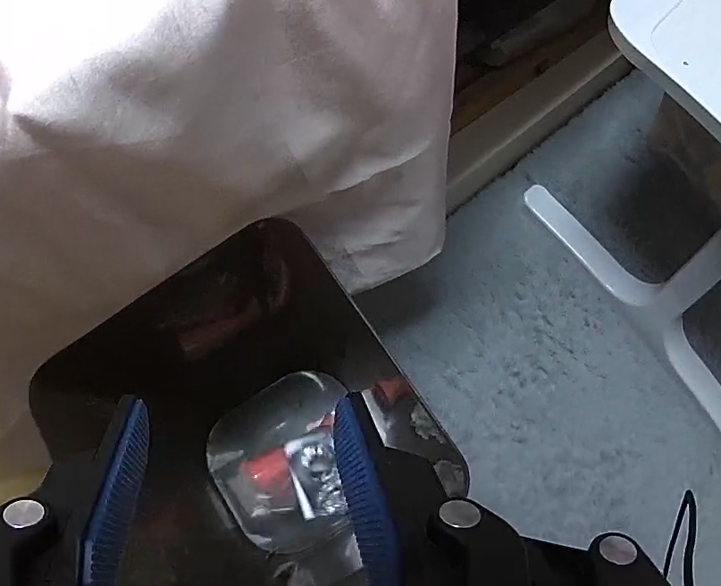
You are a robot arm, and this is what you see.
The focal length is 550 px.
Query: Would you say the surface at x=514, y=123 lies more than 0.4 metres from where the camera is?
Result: yep
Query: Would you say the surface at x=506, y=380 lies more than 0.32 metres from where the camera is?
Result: yep
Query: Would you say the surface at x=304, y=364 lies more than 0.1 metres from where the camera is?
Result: yep
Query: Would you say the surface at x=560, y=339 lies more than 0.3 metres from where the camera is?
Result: yep
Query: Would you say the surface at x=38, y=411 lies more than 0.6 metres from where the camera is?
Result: nope
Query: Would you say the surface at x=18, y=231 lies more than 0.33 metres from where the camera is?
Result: nope
